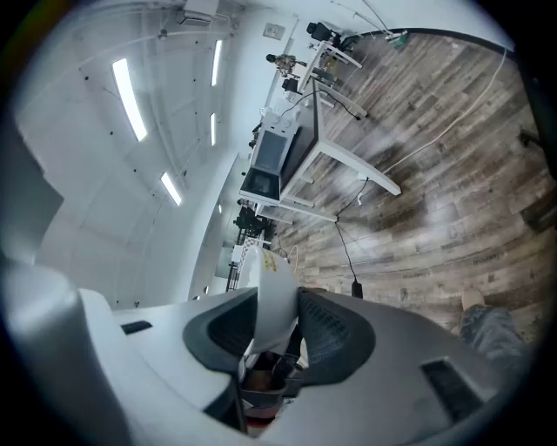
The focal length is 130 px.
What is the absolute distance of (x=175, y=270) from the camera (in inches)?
117.79

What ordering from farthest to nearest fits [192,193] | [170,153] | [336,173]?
[192,193] → [170,153] → [336,173]

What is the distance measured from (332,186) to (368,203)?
26.02 inches

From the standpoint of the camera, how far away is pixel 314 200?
6.467ft

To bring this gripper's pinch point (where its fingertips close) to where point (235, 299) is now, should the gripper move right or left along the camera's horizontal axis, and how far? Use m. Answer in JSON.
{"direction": "left", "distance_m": 0.021}

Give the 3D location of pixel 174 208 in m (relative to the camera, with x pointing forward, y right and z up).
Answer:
(3.393, -3.222, 0.375)

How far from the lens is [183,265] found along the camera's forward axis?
123.97 inches

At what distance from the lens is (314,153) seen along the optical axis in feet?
1.954

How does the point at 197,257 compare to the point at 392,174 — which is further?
the point at 197,257

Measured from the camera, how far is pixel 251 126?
4.337 m

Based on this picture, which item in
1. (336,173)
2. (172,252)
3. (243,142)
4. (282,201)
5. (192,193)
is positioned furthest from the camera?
(243,142)

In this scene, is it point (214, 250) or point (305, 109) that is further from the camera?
point (214, 250)

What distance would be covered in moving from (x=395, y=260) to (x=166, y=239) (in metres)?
4.681

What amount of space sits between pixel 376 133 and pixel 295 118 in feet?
2.737

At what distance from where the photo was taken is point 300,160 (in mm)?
646

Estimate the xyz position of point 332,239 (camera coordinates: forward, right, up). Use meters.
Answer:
(1.377, 0.585, -0.201)

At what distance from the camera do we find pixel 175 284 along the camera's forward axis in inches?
113.79

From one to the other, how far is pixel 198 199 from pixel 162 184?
1.696m

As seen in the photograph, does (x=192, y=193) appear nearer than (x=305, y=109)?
No

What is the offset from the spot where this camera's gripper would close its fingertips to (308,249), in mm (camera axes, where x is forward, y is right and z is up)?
(1698, 414, -352)

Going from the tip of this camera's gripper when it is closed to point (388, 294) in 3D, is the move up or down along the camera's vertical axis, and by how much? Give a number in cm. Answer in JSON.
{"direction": "down", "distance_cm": 43.1}

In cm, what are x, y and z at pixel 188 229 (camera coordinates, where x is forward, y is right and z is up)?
(348.5, -274.0, -26.1)

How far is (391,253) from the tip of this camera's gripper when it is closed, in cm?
99.7

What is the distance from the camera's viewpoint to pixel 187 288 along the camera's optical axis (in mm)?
3030

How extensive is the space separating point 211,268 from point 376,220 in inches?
182.67

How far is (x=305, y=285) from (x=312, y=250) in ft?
1.545

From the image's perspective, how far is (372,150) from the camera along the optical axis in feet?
3.443
